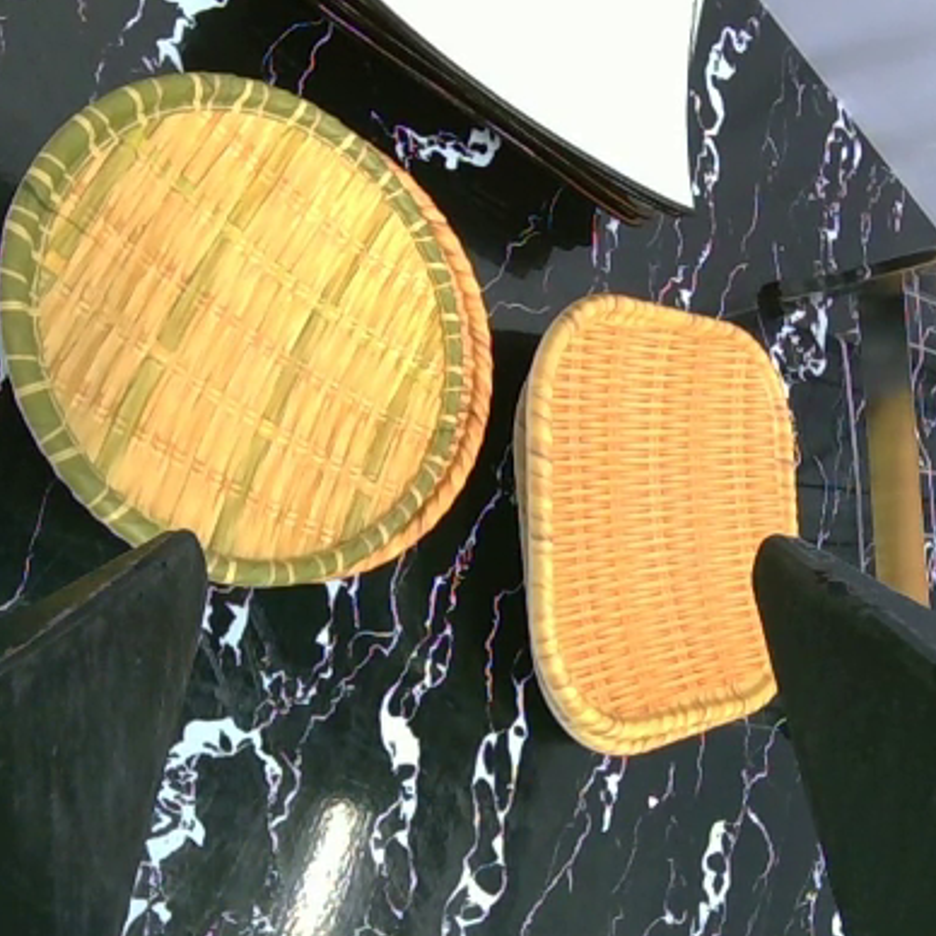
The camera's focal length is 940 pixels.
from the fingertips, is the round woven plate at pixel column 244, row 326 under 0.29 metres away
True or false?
True

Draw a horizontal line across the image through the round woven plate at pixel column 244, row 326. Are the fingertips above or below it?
Below

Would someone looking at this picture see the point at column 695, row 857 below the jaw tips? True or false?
True

